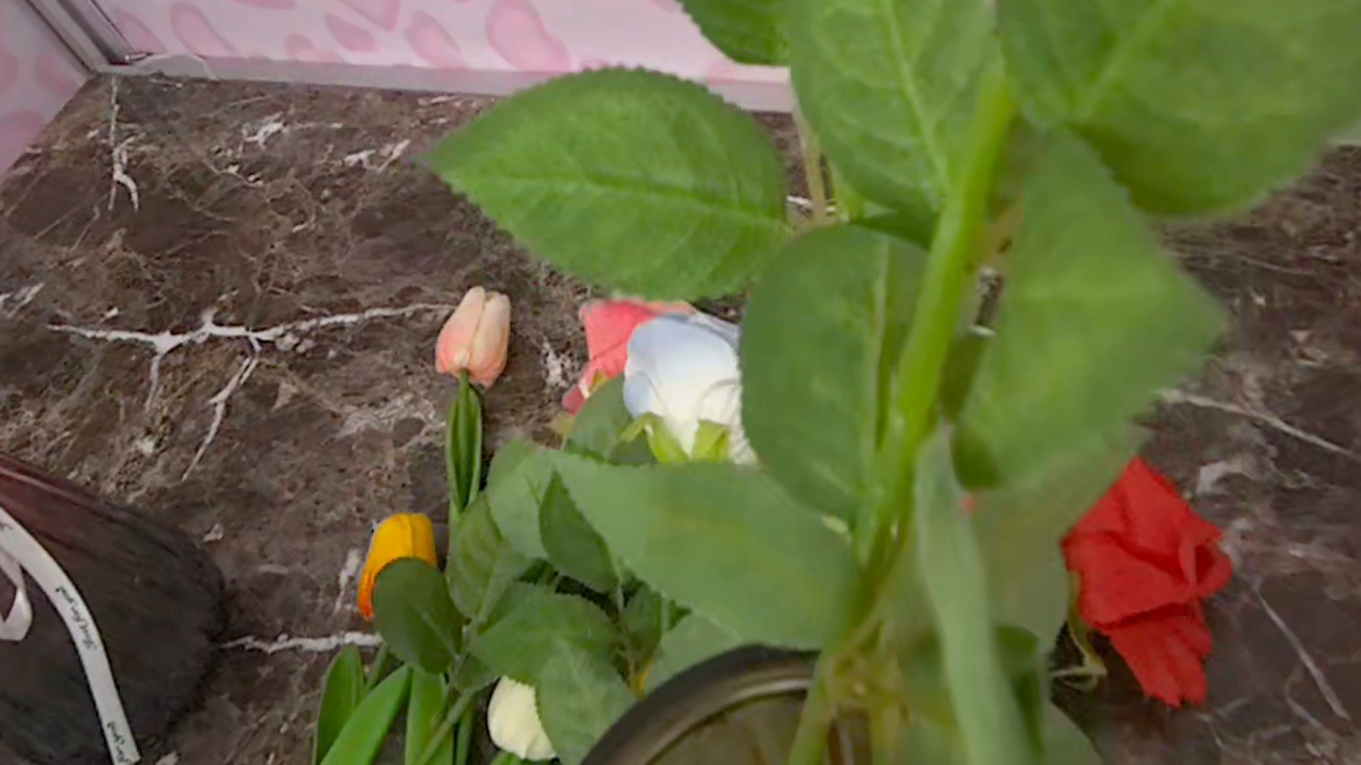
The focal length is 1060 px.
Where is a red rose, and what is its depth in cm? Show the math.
Location: (1141, 553)
Edge pixels: (1109, 641), (1216, 530)
Apparent span = sqrt((1216 - 1109)^2 + (641 - 530)^2) = 154 px
Actual span ≈ 5.1 cm
Depth = focal length * actual span / apparent span = 1060 * 5.1 / 154 = 35.1 cm
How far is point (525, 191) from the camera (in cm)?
15.7
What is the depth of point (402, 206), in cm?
63.2
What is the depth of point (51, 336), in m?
0.646
